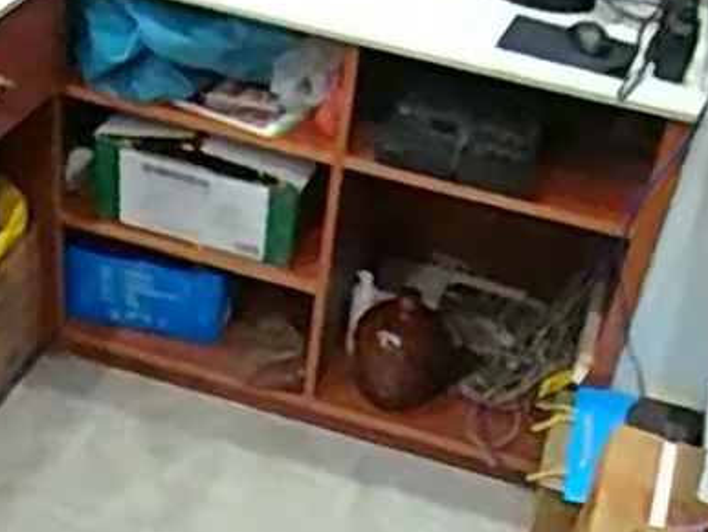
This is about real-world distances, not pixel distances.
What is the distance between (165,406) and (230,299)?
0.774 feet

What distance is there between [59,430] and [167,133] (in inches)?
22.03

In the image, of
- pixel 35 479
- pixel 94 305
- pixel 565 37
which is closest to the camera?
pixel 565 37

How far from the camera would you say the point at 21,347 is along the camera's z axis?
80.88 inches

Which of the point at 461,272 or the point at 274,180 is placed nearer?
the point at 274,180

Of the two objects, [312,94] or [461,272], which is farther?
[461,272]

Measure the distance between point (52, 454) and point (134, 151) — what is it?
54.2 centimetres

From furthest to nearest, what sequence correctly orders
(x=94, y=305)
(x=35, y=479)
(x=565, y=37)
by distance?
(x=94, y=305) → (x=35, y=479) → (x=565, y=37)

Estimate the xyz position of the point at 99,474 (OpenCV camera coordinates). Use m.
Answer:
(-0.437, 0.358, 2.061)

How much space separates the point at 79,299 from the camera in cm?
227.4

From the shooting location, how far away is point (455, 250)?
2382 millimetres

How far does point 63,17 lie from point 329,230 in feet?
1.826

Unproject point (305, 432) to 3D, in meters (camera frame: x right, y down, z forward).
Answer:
(-0.090, 0.308, 2.223)

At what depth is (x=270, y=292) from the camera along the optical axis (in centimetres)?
227.7

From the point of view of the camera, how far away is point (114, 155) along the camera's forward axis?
2097 mm

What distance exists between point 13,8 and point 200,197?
1.412ft

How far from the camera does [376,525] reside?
2.086 m

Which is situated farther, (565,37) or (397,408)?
(397,408)

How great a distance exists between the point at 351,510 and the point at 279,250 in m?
0.473

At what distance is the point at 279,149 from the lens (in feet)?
6.488

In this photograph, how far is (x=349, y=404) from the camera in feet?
7.173

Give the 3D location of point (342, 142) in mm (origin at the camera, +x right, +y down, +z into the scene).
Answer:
(-19, -200, 1950)

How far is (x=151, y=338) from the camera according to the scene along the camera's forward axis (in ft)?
7.538
